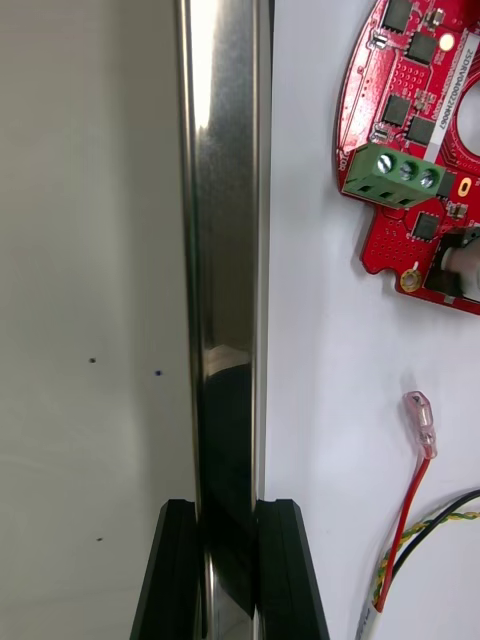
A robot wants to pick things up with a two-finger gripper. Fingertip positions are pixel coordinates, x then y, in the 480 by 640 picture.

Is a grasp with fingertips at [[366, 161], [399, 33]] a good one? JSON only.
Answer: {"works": false, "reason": "finger_hits_object"}

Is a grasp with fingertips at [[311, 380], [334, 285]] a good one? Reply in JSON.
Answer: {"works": false, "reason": "misses"}

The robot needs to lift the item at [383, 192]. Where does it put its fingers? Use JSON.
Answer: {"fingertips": [[365, 239], [413, 113]]}

